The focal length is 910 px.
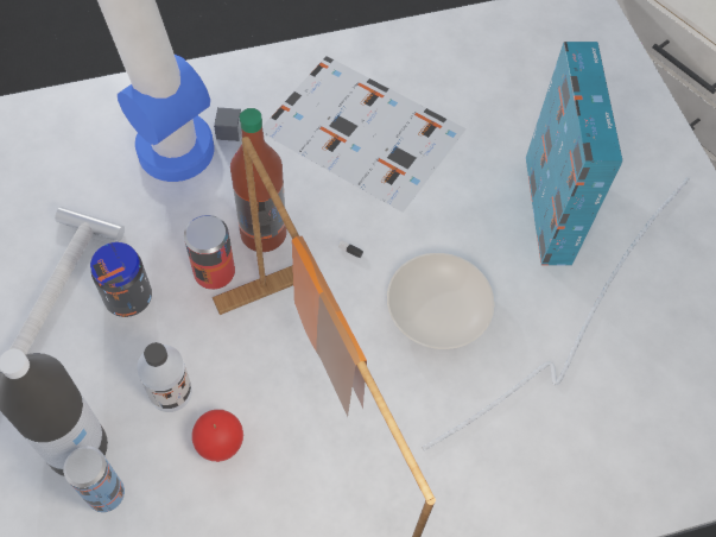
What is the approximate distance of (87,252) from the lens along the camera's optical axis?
4.732 feet

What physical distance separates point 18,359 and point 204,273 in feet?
1.29

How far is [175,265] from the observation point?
1436 mm

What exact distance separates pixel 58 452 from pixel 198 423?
18.8 cm

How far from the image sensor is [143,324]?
1.39m

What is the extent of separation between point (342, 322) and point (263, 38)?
1.68 meters

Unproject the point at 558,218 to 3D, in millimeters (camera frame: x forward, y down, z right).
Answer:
(1346, -75, 296)

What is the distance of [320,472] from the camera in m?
1.29

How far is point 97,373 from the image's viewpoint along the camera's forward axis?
1345mm

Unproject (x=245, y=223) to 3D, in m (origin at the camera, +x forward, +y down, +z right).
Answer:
(1.390, -0.068, -0.174)

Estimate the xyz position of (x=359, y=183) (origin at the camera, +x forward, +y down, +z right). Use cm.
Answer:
(152.2, -14.3, 0.2)

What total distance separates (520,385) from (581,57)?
0.48 meters

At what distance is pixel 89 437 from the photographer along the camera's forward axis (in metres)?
1.21

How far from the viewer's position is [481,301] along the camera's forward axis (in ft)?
4.62

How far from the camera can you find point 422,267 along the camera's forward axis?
143.0cm

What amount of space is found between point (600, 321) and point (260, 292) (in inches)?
20.74

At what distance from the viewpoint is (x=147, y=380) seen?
1.23m
